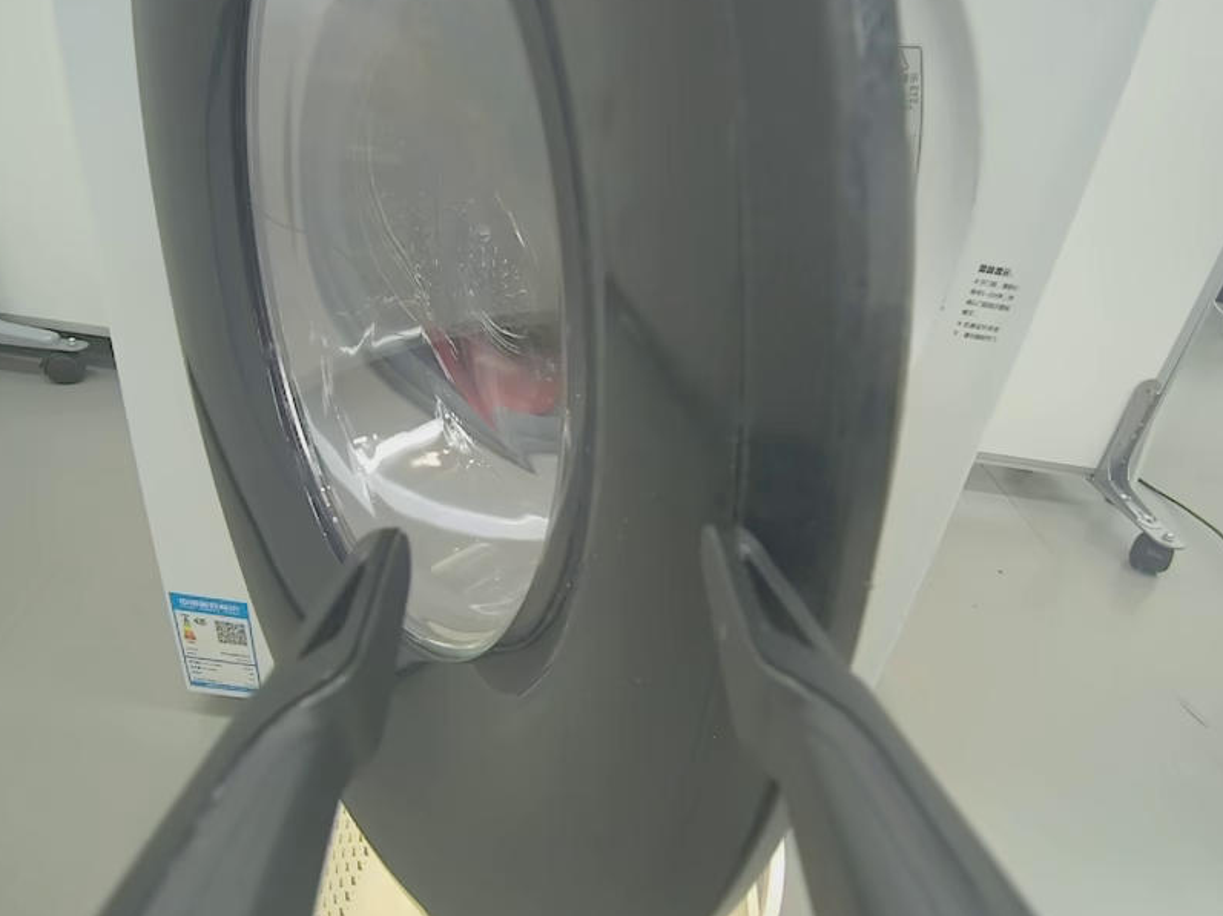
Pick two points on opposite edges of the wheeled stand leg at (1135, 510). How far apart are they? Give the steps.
Physical span ≈ 22.0 cm
Opposite edges: (1123, 416), (1144, 572)
Span in the image = √((1144 - 1123)² + (572 - 416)²) = 157 px
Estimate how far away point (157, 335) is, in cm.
46.5
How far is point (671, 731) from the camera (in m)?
0.15
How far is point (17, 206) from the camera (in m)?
0.95
